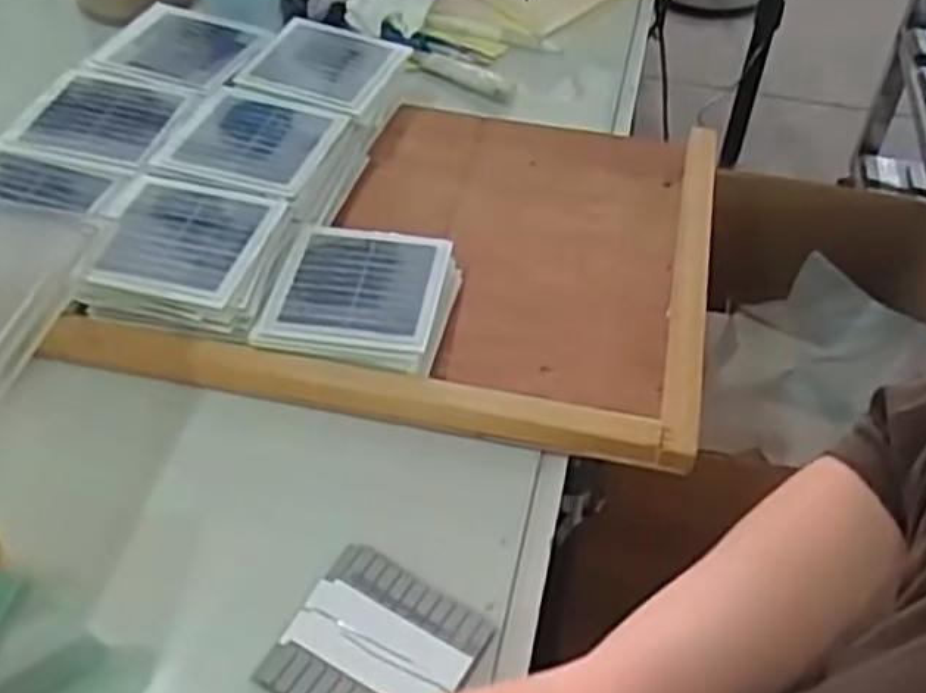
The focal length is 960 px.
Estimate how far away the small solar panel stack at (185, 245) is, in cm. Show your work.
Endpoints: (104, 242), (274, 275)
Actual span ≈ 9.9 cm
Span in the image = √((274 - 104)² + (275 - 242)²) = 173 px
Distance = focal length · actual span / span in the image = 960 · 9.9 / 173 = 54.9 cm
